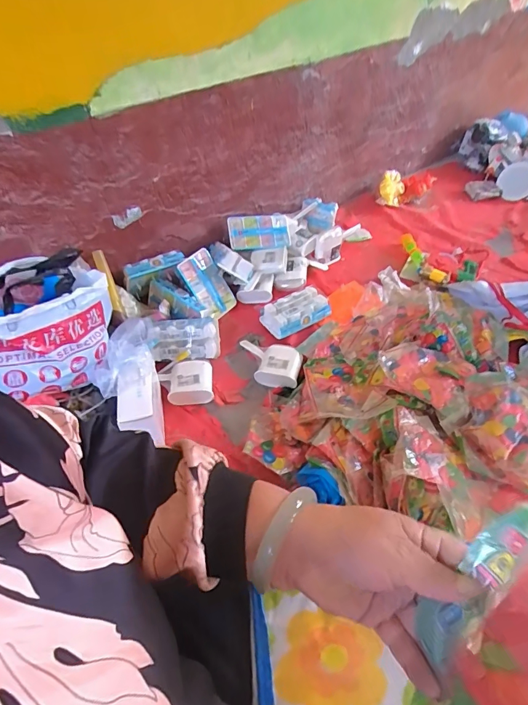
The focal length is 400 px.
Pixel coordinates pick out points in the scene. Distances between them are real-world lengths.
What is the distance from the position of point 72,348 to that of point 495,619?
0.759 m

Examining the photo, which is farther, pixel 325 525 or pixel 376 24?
pixel 376 24

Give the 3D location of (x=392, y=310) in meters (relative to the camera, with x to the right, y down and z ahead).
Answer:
(0.339, -0.111, 1.055)

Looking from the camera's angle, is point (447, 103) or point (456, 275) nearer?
point (456, 275)

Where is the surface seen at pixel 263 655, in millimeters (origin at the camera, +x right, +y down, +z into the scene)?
(0, 233, 310)

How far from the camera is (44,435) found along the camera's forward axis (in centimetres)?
26.8

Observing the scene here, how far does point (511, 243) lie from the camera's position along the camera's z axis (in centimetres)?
139.9

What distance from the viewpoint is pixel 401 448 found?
76.4 cm

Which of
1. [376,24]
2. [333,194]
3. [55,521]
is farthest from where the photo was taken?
[333,194]

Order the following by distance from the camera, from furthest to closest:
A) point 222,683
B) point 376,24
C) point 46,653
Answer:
point 376,24
point 222,683
point 46,653

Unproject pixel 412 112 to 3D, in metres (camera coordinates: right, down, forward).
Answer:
(0.551, -0.888, 1.489)

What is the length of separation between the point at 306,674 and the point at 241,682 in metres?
0.050

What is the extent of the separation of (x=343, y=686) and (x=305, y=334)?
2.831 ft

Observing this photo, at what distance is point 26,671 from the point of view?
0.523 ft

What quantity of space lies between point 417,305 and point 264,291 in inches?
17.10

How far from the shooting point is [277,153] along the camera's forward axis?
3.872 ft

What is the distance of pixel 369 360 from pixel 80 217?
782 millimetres

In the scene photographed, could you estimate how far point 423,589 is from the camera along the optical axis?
0.253 meters

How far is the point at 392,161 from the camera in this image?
62.68 inches

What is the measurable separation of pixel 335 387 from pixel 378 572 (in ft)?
2.225

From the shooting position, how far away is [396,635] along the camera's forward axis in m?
0.264

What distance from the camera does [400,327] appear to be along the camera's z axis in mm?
1082

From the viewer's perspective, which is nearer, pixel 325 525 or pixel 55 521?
pixel 55 521
